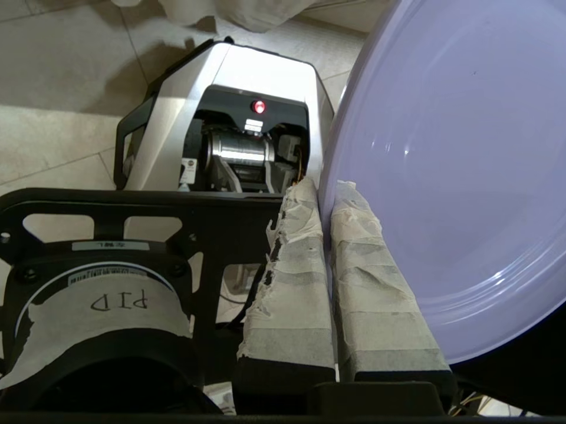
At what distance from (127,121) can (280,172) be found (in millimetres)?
380

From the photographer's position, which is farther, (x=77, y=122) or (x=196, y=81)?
(x=77, y=122)

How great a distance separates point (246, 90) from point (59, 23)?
453 mm

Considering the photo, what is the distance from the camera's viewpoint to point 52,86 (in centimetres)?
93.3

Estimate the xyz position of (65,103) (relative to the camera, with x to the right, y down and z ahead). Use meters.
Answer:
(-0.540, -0.268, 0.960)

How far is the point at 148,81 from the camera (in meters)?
1.007

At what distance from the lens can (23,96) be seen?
0.919 m

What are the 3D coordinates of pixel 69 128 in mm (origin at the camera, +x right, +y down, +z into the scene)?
(-545, -213, 987)

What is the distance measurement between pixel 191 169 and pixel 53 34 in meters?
0.436

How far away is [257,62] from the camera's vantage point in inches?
33.40

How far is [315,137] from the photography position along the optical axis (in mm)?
988

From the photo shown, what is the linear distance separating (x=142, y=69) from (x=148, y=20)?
0.379 feet

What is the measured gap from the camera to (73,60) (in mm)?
924

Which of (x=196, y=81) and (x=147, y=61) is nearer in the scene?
(x=196, y=81)

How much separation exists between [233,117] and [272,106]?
0.097 meters

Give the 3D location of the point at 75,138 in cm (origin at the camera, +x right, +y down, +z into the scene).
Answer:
(-53.7, -19.0, 100.3)

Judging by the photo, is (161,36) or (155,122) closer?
(155,122)

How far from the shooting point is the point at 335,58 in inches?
46.23

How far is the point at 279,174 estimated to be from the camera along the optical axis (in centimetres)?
99.7

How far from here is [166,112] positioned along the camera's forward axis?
0.830 meters
